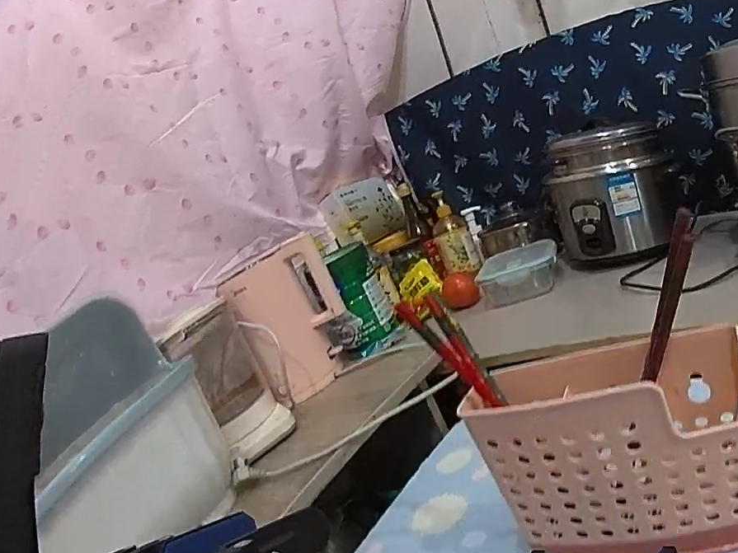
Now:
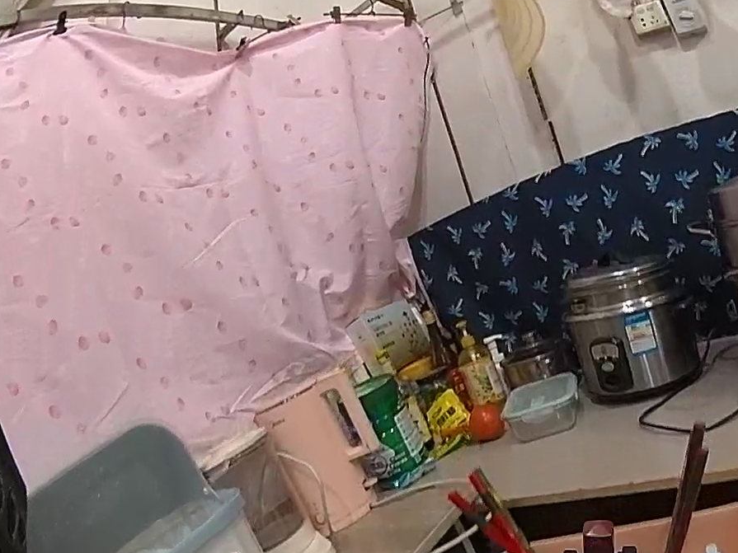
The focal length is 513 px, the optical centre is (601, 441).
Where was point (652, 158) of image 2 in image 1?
[643, 30]
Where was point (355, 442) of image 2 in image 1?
[321, 309]
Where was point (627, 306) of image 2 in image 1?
[611, 167]
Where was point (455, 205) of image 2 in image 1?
[435, 80]
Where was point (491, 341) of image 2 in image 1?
[469, 213]
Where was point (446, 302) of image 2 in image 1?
[423, 176]
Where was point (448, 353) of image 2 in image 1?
[423, 226]
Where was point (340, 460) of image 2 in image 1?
[303, 327]
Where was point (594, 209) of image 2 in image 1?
[580, 80]
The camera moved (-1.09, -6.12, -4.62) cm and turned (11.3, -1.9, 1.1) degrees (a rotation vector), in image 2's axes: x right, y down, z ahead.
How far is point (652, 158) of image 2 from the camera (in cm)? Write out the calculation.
Same point in image 1: (643, 30)
Lens distortion: too large to triangulate
Depth by eye ≈ 101.8 cm
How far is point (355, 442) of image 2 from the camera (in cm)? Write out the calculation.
Same point in image 1: (321, 309)
Lens distortion: too large to triangulate
Depth by eye ≈ 81.5 cm
